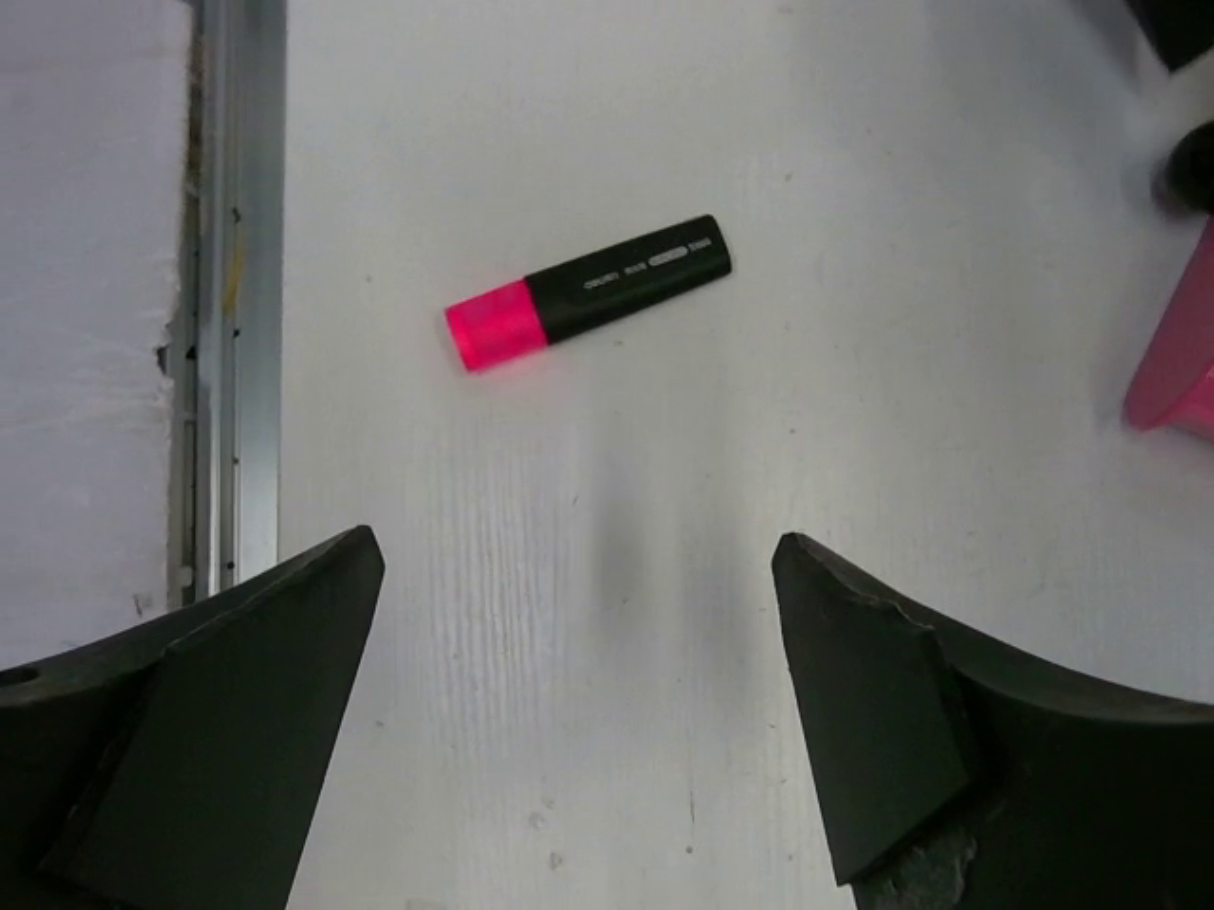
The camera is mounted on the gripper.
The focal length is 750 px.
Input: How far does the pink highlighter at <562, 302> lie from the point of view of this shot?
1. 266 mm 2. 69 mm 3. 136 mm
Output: 1
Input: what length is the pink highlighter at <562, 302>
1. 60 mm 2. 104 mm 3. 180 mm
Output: 2
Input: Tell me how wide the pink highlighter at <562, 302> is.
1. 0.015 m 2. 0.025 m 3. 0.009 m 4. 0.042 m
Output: 2
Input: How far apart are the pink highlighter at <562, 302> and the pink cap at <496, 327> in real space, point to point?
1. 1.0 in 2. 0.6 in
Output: 1
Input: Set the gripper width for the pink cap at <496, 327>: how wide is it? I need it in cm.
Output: 3.1 cm
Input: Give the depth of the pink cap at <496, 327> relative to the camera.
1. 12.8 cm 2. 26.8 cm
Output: 2
